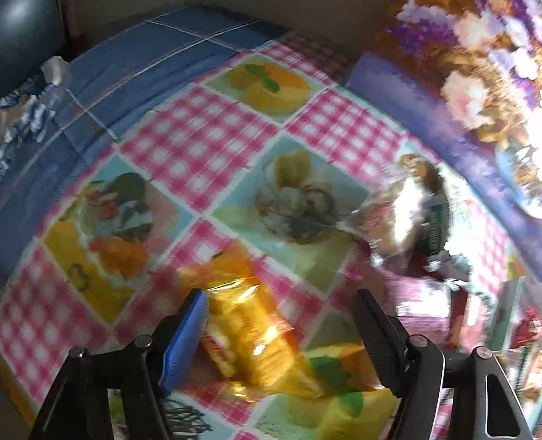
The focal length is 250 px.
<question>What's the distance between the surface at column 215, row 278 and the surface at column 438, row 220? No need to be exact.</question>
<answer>My estimate is 198 millimetres.</answer>
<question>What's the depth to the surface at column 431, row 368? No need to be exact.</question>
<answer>About 53 millimetres from the camera.</answer>
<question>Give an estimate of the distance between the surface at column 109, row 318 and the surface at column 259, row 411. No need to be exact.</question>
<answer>About 137 millimetres, straight-line.</answer>
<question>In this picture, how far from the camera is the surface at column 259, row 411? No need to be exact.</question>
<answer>Its depth is about 145 millimetres.</answer>
